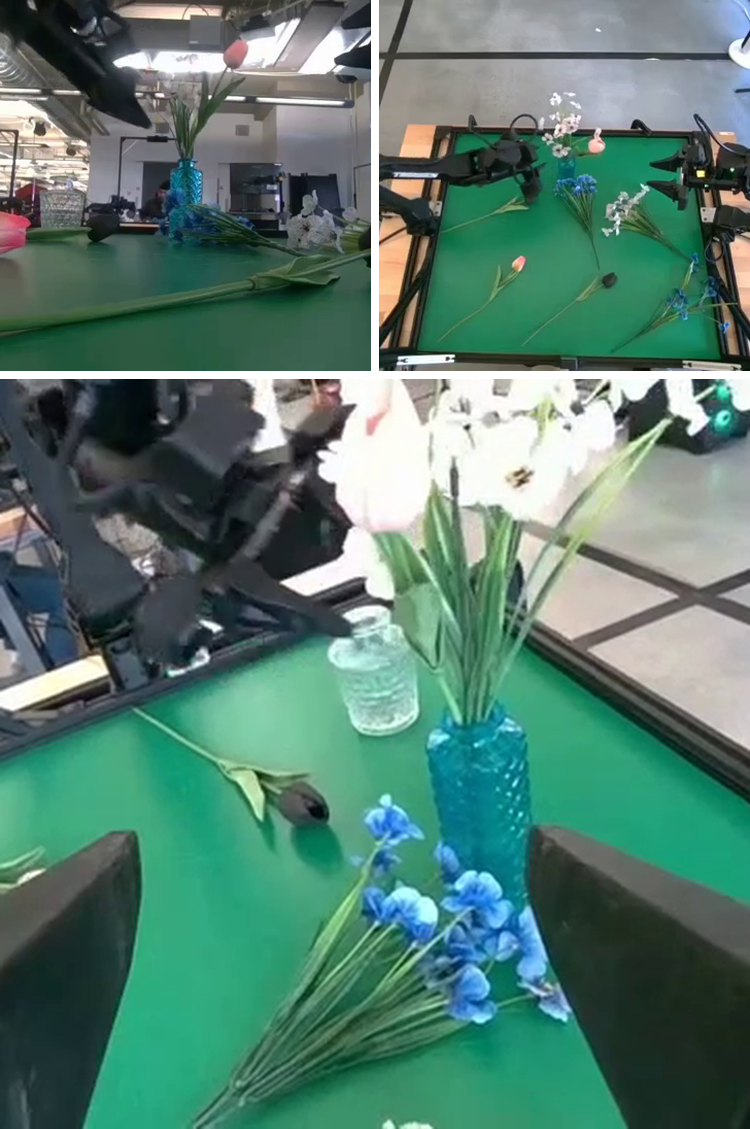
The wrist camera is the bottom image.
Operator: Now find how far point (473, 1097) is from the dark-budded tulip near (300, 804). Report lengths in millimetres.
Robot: Close to 238 mm.
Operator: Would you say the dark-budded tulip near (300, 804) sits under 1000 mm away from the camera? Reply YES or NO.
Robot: YES.
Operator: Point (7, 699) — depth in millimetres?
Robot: The depth is 810 mm.
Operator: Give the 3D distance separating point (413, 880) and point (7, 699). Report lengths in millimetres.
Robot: Just about 621 mm.
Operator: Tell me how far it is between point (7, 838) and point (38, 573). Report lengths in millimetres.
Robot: Roughly 1698 mm.
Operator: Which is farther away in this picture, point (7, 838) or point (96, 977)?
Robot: point (7, 838)
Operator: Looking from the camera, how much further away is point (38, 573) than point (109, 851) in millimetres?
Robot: The gap is 1902 mm.
